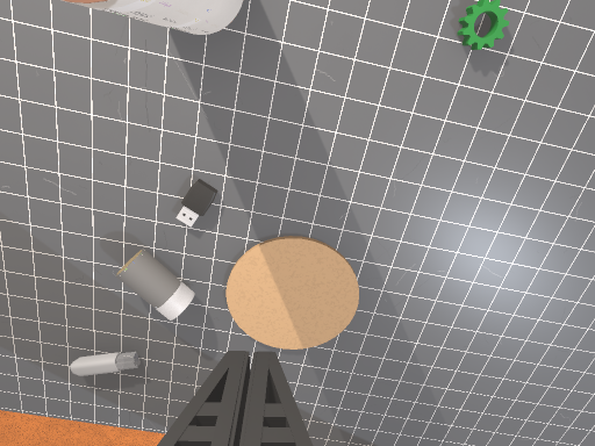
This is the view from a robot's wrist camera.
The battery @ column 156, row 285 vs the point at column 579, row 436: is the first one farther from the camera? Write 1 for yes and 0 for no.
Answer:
0
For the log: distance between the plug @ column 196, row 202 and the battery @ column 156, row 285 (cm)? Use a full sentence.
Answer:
In the real scene, the plug @ column 196, row 202 and the battery @ column 156, row 285 are separated by 6.5 centimetres, point to point.
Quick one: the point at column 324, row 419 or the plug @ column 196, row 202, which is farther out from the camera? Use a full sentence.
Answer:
Of the two, the plug @ column 196, row 202 and the point at column 324, row 419, the farther is the point at column 324, row 419.
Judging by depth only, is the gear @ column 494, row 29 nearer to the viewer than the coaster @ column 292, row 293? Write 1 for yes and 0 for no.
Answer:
1
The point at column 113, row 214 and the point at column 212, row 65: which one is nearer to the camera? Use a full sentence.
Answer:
Between the point at column 113, row 214 and the point at column 212, row 65, the one that comes first in depth is the point at column 212, row 65.
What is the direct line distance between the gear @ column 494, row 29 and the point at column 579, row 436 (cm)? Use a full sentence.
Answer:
The segment joining the gear @ column 494, row 29 and the point at column 579, row 436 has a length of 37.9 centimetres.
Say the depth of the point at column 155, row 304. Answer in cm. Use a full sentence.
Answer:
Seen from the camera, the point at column 155, row 304 lies at a depth of 25.9 centimetres.
